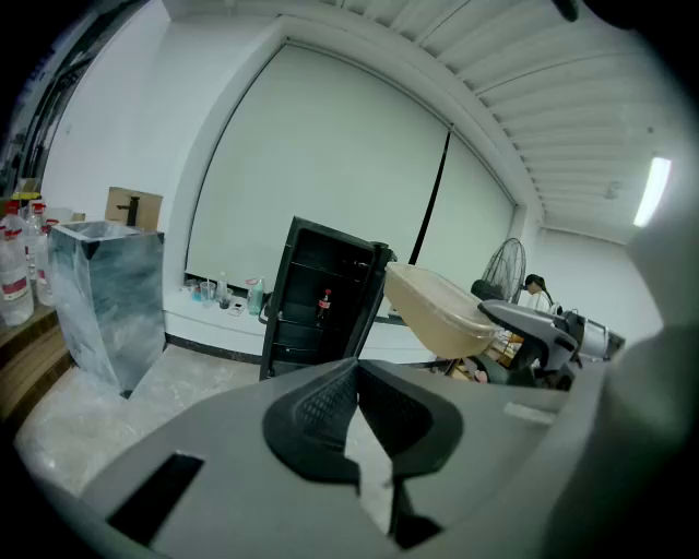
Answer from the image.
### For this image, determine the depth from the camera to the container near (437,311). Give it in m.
0.14

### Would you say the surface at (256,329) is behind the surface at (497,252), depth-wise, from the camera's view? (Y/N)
N

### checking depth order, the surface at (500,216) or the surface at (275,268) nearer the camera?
surface at (275,268)

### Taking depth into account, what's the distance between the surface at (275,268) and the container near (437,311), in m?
1.15

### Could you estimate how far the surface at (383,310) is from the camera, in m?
1.53

